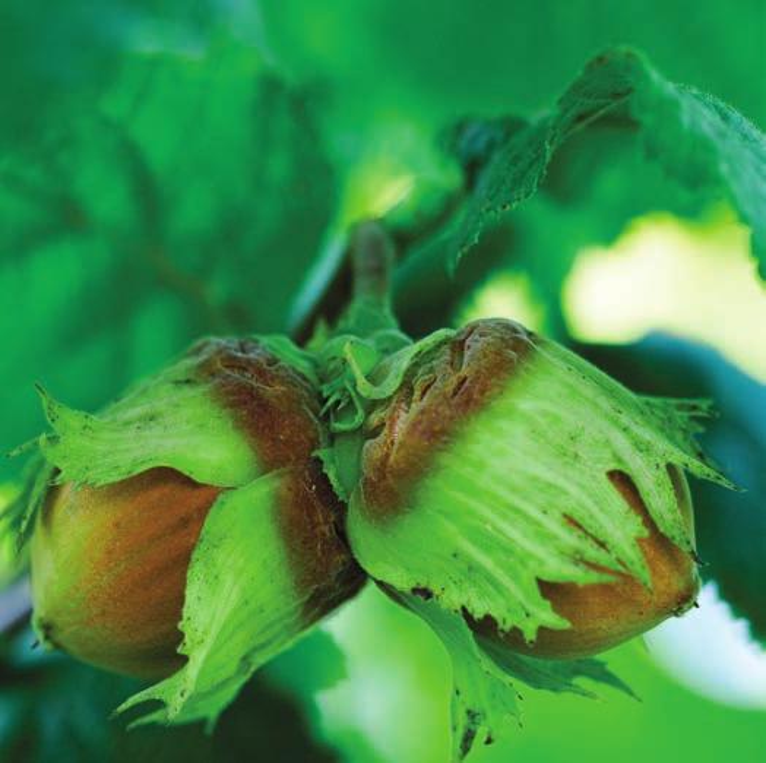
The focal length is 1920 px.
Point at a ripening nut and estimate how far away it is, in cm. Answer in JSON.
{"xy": [529, 494], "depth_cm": 10.4}
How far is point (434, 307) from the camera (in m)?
0.15
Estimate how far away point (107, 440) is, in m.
0.11
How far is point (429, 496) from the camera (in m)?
0.11
